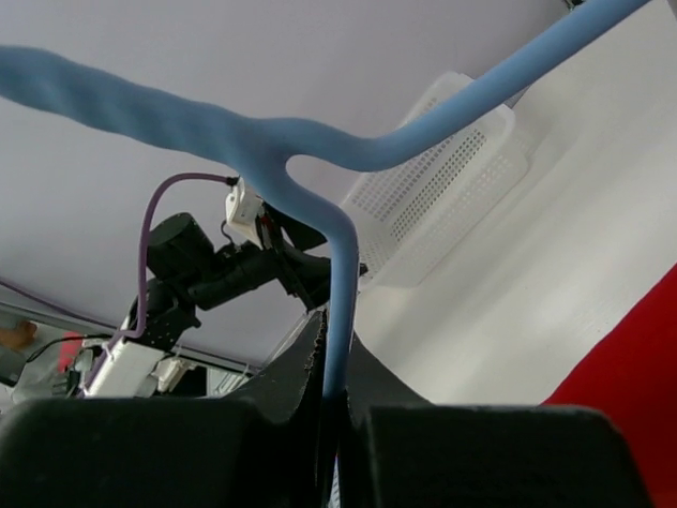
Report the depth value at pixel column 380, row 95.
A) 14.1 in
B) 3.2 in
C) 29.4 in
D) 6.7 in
C)
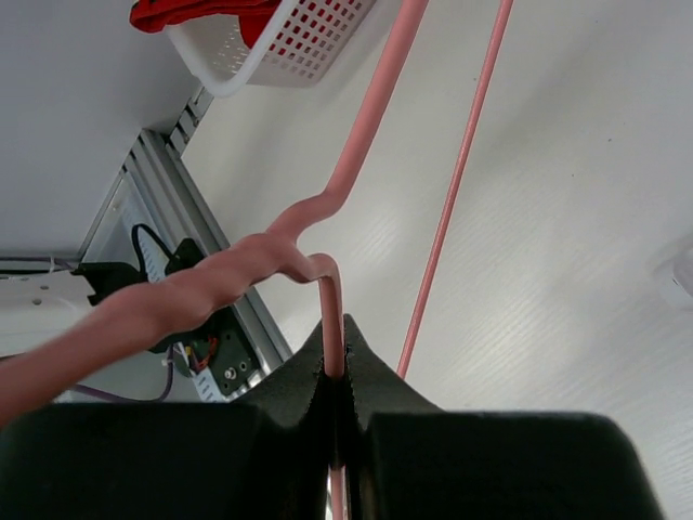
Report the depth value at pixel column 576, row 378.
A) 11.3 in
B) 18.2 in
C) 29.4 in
A)
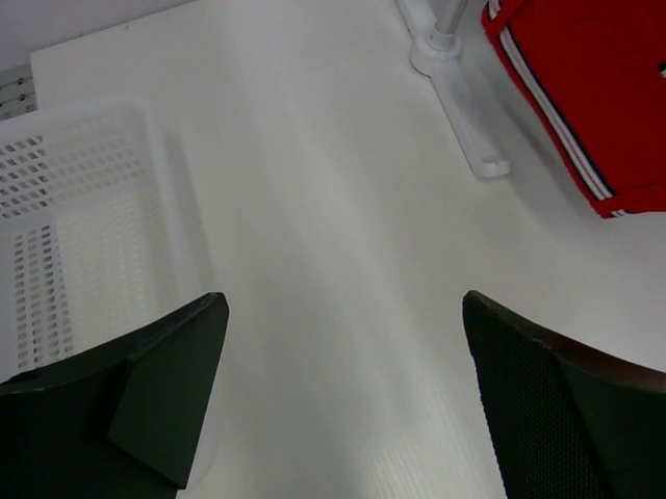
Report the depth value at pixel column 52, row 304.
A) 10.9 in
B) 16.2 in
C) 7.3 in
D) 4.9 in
B)
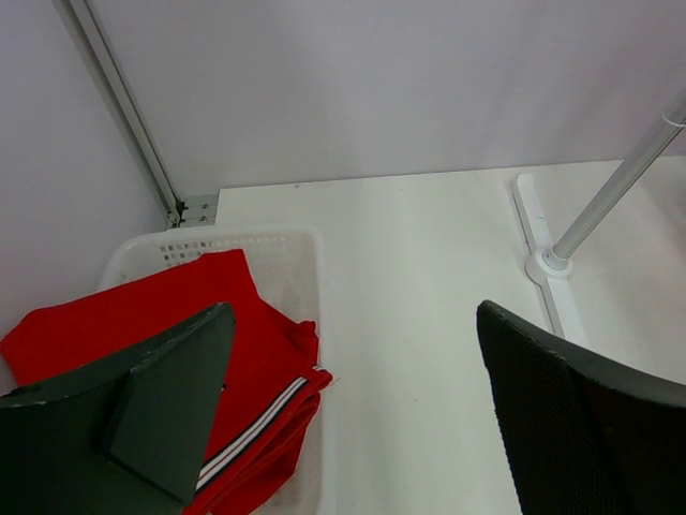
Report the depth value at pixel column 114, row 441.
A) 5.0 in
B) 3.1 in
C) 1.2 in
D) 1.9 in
B)
